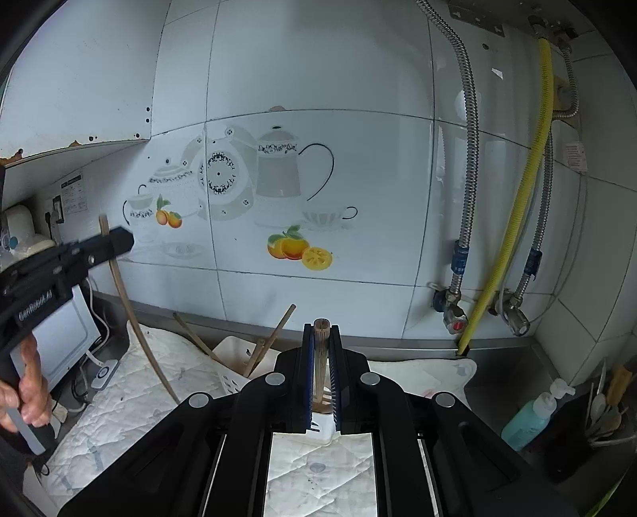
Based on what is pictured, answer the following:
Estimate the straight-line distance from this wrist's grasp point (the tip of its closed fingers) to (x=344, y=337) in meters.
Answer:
0.31

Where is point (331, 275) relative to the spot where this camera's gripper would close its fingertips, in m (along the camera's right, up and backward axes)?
(0.021, 0.029, -0.248)

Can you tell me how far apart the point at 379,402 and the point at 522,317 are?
1.211ft

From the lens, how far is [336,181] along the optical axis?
316 millimetres

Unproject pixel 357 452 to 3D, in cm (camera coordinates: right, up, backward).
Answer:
(6.4, -29.2, -31.1)

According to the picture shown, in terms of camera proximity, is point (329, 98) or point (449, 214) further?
point (449, 214)

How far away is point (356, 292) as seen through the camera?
1.259 ft

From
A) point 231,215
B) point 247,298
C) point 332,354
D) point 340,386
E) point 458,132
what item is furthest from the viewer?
point 247,298

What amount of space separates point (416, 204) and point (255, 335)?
0.34 meters

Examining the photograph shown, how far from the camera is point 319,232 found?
1.148ft

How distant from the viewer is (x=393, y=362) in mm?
388

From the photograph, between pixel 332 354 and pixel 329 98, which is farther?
pixel 329 98

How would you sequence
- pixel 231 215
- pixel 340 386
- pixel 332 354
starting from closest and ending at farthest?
pixel 340 386
pixel 332 354
pixel 231 215

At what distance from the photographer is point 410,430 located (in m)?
0.05

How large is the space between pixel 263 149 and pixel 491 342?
1.710 feet

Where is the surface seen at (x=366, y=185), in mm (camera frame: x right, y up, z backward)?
(65, 114, -313)

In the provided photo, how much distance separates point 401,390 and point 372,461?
34.7cm

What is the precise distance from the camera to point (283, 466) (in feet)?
0.94

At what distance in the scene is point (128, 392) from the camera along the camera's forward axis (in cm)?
35.6

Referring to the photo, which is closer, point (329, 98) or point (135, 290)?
point (329, 98)

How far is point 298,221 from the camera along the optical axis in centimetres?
34.8

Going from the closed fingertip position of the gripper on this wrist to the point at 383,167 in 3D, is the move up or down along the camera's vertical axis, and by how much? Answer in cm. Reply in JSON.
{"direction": "up", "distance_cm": 17.4}

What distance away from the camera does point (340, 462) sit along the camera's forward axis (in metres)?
0.29

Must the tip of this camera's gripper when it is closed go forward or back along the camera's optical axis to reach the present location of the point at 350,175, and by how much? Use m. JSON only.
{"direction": "forward", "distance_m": 0.181}

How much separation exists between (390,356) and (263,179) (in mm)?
355

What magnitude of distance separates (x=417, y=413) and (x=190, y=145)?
420 mm

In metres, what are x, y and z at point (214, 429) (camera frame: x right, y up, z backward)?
(-0.033, -0.052, -0.062)
